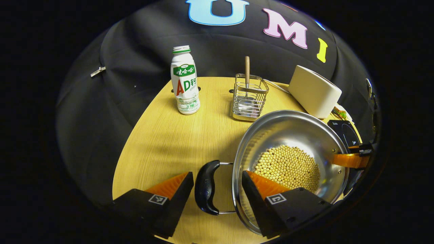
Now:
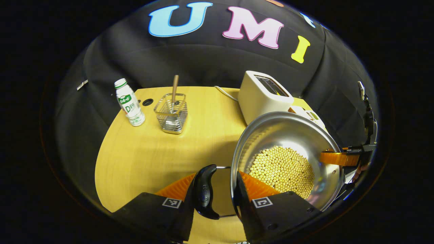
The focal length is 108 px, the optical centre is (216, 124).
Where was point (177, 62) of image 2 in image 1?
[218, 52]
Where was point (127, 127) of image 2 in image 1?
[173, 115]
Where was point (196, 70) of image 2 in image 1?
[239, 63]
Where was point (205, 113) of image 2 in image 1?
[269, 103]
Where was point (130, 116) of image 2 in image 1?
[185, 97]
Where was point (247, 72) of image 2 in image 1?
[298, 66]
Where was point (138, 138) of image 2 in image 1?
[199, 130]
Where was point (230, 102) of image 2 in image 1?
[283, 95]
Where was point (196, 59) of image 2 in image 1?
[239, 51]
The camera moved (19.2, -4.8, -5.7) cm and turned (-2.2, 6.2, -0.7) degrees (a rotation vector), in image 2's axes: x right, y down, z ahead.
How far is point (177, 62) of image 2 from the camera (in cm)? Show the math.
Match in image 1: (218, 52)
Lens distortion: too large to triangulate
Depth by eye ≈ 48.7 cm
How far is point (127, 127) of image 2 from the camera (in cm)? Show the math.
Match in image 1: (173, 115)
Lens distortion: too large to triangulate
Depth by eye ≈ 30.7 cm
